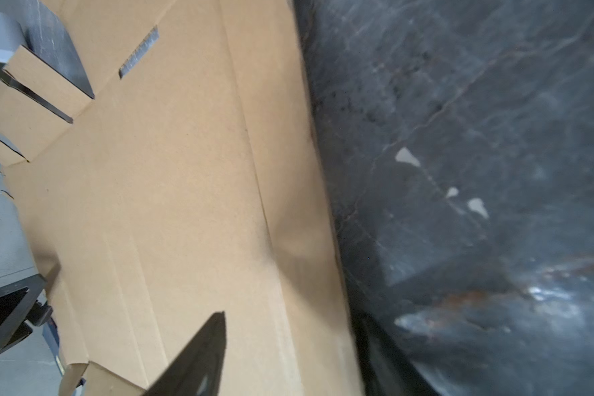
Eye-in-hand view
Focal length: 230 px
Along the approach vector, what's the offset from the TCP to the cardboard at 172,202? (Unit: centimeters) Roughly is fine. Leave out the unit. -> 7
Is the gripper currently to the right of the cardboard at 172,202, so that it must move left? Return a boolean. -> True
